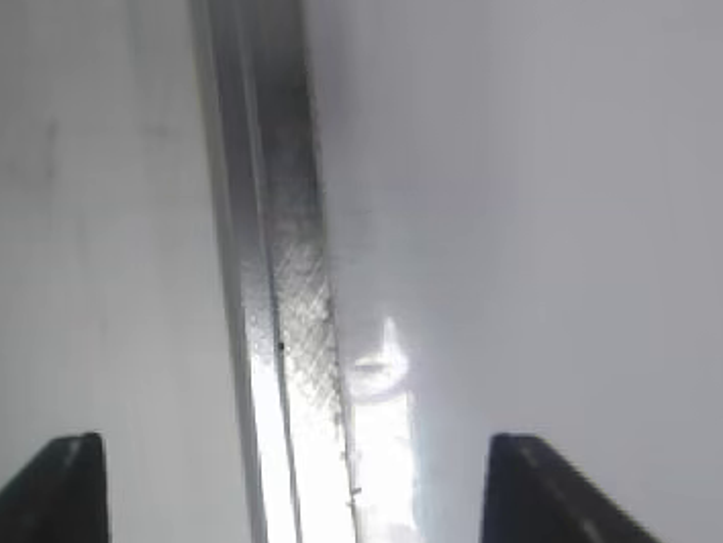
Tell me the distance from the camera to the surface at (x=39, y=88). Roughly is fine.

It's roughly 172 mm from the lens.

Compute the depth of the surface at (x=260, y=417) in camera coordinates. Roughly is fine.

Depth: 187 mm.

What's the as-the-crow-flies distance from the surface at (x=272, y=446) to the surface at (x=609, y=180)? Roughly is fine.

78 mm

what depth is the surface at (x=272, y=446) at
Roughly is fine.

The depth is 188 mm.

